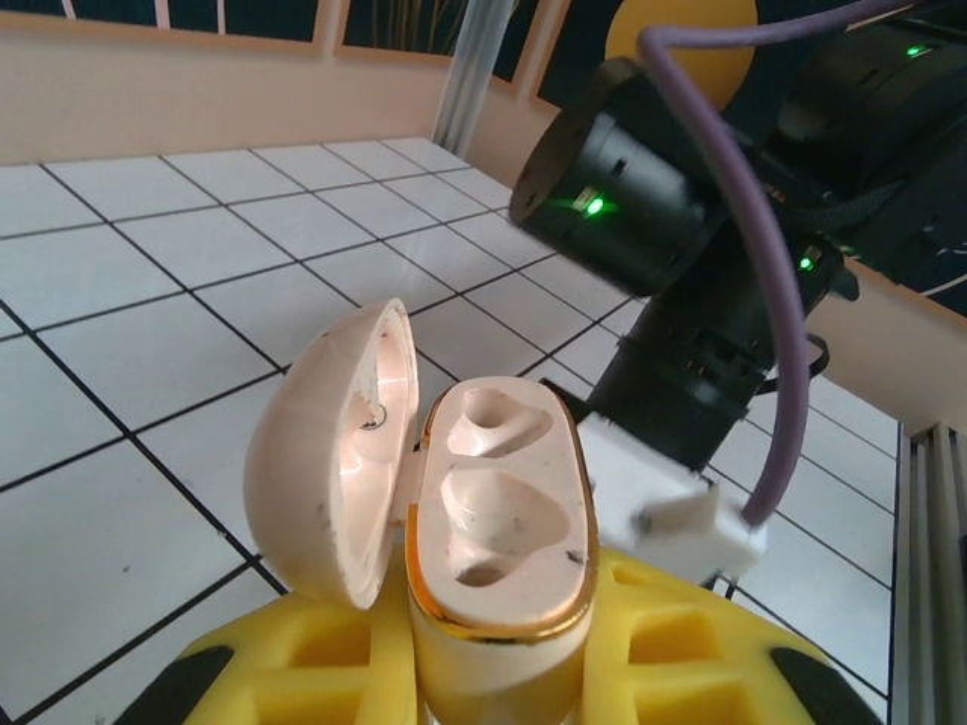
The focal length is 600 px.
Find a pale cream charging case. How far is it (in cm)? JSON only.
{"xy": [488, 497], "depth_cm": 7.9}
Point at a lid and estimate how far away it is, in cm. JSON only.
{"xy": [334, 437], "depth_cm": 6.2}
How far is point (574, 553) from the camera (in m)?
0.068
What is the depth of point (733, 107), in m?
0.688
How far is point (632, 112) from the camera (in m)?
0.194
